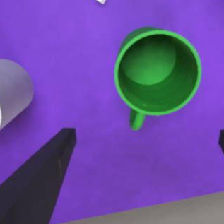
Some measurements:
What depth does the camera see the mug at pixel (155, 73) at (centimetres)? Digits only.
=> 29.0
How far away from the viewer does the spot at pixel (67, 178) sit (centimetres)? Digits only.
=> 37.0
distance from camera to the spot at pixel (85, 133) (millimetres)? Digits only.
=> 336
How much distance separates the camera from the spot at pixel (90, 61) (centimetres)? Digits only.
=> 29.3
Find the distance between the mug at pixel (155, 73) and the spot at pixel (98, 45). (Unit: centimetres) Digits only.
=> 8.3
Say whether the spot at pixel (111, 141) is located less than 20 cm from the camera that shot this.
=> no
